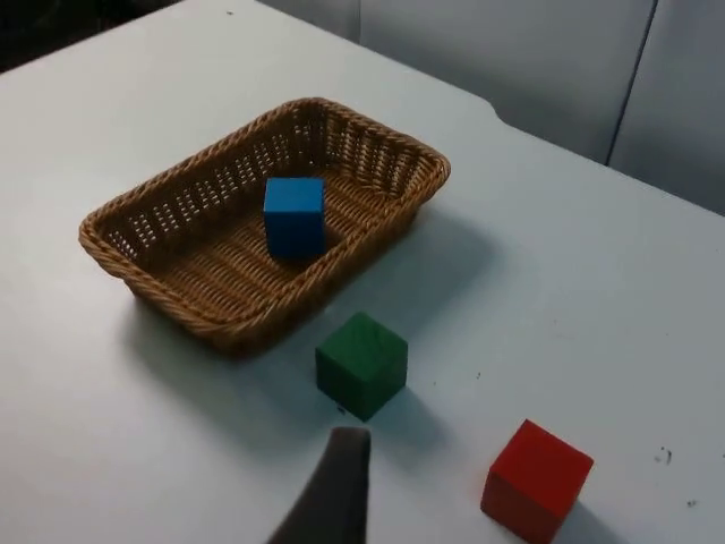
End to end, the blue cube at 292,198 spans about 0.07m.
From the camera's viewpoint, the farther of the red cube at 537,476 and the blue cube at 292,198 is the blue cube.
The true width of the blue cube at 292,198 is 0.05m.
